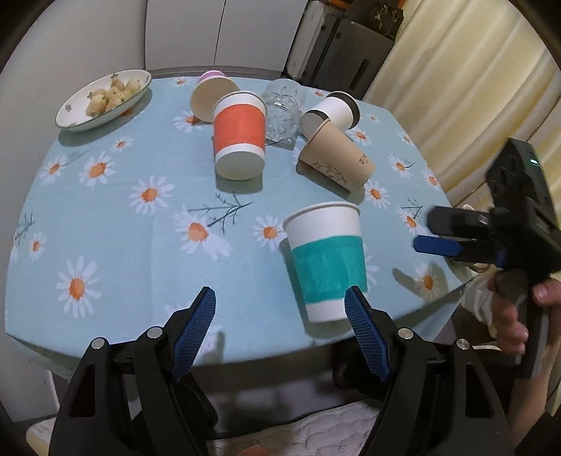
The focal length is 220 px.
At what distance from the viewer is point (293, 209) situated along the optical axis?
0.816 ft

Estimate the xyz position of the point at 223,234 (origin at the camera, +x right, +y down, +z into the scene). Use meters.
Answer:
(-0.058, 0.000, 0.212)

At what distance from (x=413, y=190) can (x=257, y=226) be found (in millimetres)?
302

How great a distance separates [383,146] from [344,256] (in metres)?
0.341

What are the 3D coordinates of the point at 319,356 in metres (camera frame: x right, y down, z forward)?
(0.113, 0.364, 0.565)

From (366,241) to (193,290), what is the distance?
205 millimetres

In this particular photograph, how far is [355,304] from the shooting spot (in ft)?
0.330

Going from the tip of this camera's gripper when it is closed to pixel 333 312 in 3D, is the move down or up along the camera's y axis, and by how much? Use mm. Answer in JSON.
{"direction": "down", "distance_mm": 25}

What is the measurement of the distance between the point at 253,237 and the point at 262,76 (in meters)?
1.531

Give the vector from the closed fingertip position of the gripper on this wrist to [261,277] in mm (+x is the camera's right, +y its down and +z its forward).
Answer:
(-19, 6, 72)

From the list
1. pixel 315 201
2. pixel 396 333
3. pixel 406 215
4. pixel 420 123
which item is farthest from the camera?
pixel 420 123

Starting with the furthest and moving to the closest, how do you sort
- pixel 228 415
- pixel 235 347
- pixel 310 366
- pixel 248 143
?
pixel 310 366
pixel 228 415
pixel 248 143
pixel 235 347

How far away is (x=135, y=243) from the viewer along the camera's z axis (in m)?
0.180

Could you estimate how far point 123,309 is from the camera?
150 mm

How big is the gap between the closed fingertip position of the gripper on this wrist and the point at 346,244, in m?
0.067

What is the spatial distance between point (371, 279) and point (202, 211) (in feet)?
0.672

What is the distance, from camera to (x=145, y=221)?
0.193 m

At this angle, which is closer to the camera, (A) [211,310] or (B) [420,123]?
(A) [211,310]

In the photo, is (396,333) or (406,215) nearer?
(396,333)

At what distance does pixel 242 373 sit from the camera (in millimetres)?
495

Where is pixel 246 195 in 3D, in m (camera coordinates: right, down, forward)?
(-0.040, -0.044, 0.240)

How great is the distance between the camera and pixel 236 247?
0.210 meters

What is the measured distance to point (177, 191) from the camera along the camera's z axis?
0.219 metres

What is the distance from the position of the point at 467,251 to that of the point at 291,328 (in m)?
0.205

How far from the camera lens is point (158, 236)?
7.52 inches

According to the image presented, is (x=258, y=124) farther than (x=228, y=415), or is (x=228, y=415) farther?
(x=228, y=415)

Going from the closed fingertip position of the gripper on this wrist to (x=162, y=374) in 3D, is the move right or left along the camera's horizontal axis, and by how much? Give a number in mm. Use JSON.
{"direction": "left", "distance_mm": 39}
